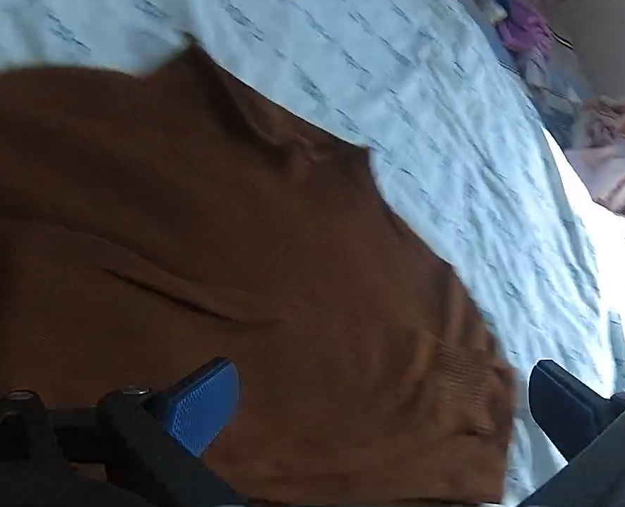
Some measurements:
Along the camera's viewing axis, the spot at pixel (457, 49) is 22 inches out.
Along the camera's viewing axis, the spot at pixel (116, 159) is 9 inches out.
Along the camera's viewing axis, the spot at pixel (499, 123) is 24 inches out.
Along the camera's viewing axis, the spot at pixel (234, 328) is 10 inches out.
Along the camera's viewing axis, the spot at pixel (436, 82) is 20 inches out.
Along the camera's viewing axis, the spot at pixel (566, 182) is 27 inches out.
